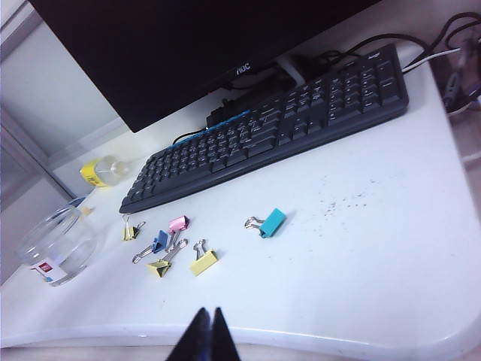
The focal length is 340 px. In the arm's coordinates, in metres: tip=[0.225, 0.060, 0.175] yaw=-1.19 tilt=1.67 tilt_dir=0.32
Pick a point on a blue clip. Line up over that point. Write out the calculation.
Blue clip: at (159, 244)
Spot straight below the gripper: below the picture
Gap right in the picture ≈ -0.164 m
Gap up in the picture ≈ 0.260 m
Picture right, in the arm's axes = (cos(yaw), sin(yaw)) = (cos(-1.19), sin(-1.19)) = (0.372, -0.928)
Picture up, in the arm's axes = (-sin(yaw), cos(yaw)) = (0.928, 0.372)
Move = gap right × picture right + gap up × picture up = -0.164 × (0.372, -0.928) + 0.260 × (0.928, 0.372) = (0.180, 0.249) m
Target = tip + move = (0.225, 0.060) + (0.180, 0.249) = (0.405, 0.309) m
Length of the move = √(0.180² + 0.249²) = 0.307 m
Lined up to begin with (within 0.02 m)? 0.307 ≥ 0.02, so no
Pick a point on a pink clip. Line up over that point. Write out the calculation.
Pink clip: at (177, 225)
Spot straight below the gripper: below the picture
Gap right in the picture ≈ -0.140 m
Gap up in the picture ≈ 0.276 m
Picture right, in the arm's axes = (cos(yaw), sin(yaw)) = (cos(-1.19), sin(-1.19)) = (0.372, -0.928)
Picture up, in the arm's axes = (-sin(yaw), cos(yaw)) = (0.928, 0.372)
Move = gap right × picture right + gap up × picture up = -0.140 × (0.372, -0.928) + 0.276 × (0.928, 0.372) = (0.204, 0.233) m
Target = tip + move = (0.225, 0.060) + (0.204, 0.233) = (0.429, 0.293) m
Length of the move = √(0.204² + 0.233²) = 0.310 m
Lined up to begin with (within 0.02 m)? 0.310 ≥ 0.02, so no
